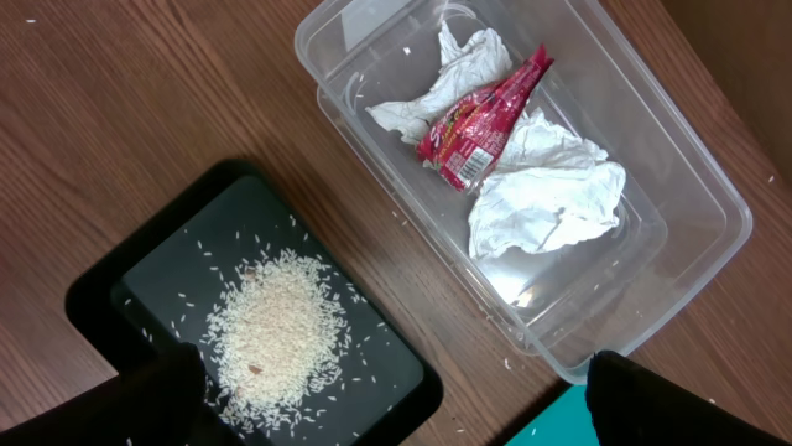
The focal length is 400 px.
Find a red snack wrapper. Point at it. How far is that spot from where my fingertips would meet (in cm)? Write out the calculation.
Where the fingertips would meet: at (393, 367), depth ≈ 9.5 cm
Red snack wrapper: at (463, 144), depth ≈ 34.5 cm
Forward = object depth - fingertip depth = 34.5 - 9.5 = 25.0 cm
Right of the fingertips ≈ 5.7 cm
Down from the fingertips ≈ -10.3 cm
Straight-line distance = √(forward² + right² + down²) = √(25.0² + 5.7² + (-10.3)²) = 27.6 cm
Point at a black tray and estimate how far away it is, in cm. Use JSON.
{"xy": [125, 301], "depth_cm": 34.4}
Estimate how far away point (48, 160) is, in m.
0.339
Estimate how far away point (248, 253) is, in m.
0.352
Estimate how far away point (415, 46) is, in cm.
36.1
